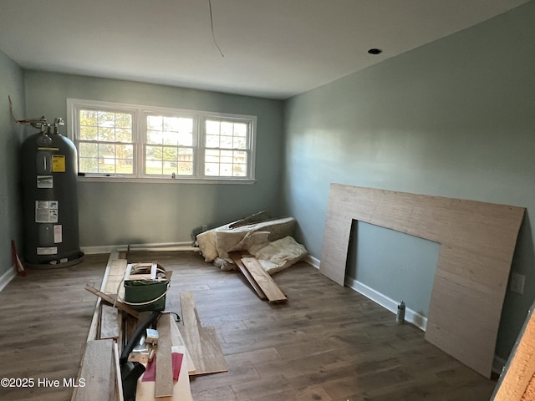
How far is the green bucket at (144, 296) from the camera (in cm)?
278.9
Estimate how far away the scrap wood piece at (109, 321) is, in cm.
260.5
